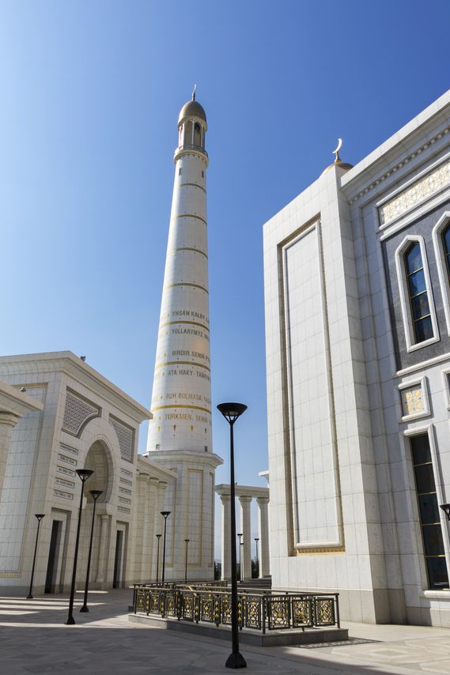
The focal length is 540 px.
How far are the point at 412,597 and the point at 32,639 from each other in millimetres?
9033

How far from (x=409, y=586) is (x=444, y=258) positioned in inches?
338

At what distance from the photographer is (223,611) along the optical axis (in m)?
11.4

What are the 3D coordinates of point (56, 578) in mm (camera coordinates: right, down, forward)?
(-7870, 11253, 24720)

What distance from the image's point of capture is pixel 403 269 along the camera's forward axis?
619 inches

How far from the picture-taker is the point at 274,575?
667 inches

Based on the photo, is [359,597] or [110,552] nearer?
[359,597]

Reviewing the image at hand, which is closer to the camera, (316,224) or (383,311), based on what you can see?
(383,311)

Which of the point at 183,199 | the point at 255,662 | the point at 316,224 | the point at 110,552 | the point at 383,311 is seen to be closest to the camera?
the point at 255,662

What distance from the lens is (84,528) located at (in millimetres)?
29137

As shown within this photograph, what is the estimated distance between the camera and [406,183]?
16040mm

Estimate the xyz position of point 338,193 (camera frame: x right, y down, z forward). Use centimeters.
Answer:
(379, -480, 1802)

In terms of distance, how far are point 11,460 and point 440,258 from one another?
64.9 feet

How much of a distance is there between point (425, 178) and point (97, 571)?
25.5 metres

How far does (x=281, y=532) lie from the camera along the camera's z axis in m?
17.0

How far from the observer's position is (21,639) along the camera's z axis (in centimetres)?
1063

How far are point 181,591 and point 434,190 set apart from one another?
12600 millimetres

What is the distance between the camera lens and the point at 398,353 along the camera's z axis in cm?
1517

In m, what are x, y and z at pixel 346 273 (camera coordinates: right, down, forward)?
(3.83, -2.02, 16.94)

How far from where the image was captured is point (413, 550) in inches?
529

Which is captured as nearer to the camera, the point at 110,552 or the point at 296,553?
the point at 296,553

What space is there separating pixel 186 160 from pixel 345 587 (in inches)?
1420

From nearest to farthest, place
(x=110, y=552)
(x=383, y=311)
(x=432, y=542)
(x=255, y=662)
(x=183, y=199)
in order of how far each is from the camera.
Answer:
(x=255, y=662)
(x=432, y=542)
(x=383, y=311)
(x=110, y=552)
(x=183, y=199)
